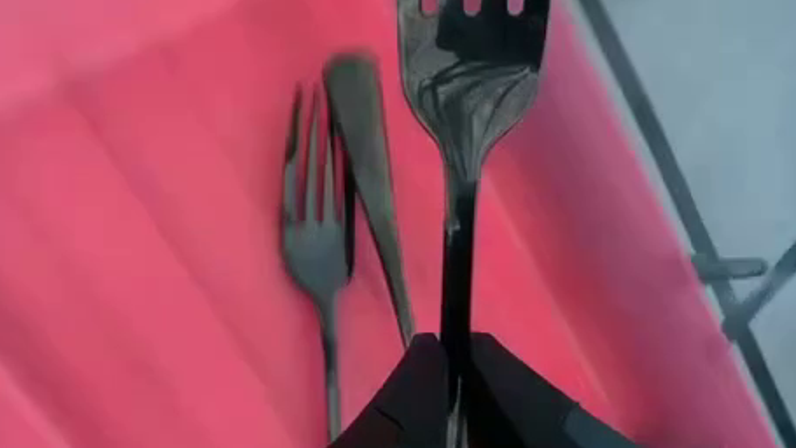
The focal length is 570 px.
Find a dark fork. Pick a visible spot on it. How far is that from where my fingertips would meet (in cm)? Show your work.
Where the fingertips would meet: at (461, 355), depth: about 10.9 cm
Dark fork: at (315, 256), depth: about 19.7 cm
Forward = object depth - fingertip depth = 19.7 - 10.9 = 8.8 cm
Right of the fingertips: about -4.2 cm
Down from the fingertips: about -1.9 cm
Total distance = sqrt(forward^2 + right^2 + down^2) = sqrt(8.8^2 + (-4.2)^2 + (-1.9)^2) = 9.9 cm
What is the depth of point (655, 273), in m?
0.202
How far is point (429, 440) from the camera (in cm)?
6.6
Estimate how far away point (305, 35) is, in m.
0.204
